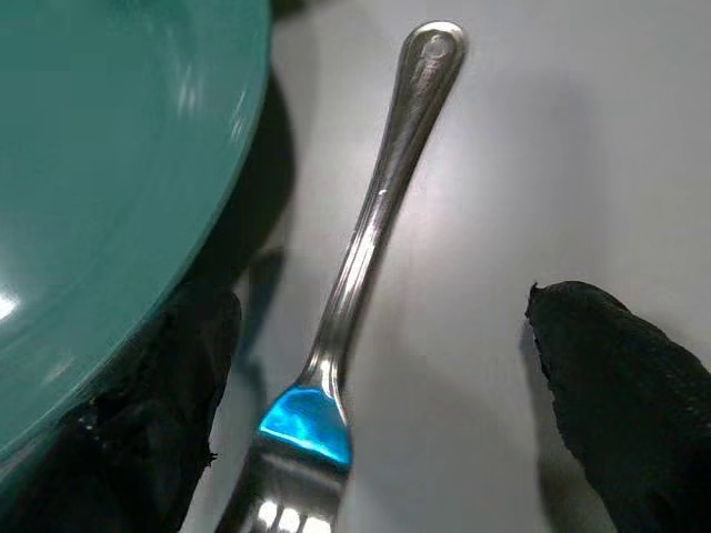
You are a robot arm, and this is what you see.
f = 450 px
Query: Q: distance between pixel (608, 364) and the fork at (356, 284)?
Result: roughly 6.1 cm
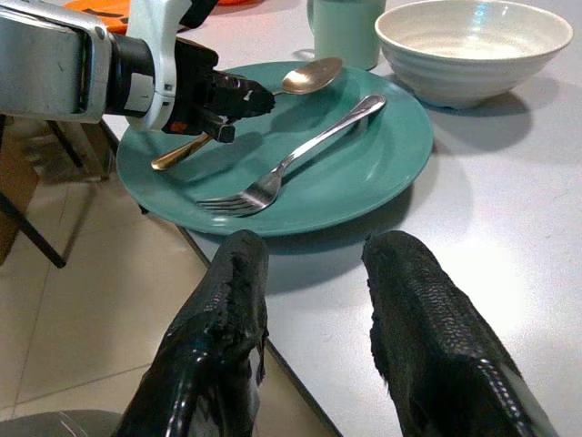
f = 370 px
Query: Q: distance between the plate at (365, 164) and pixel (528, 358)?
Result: roughly 15.3 cm
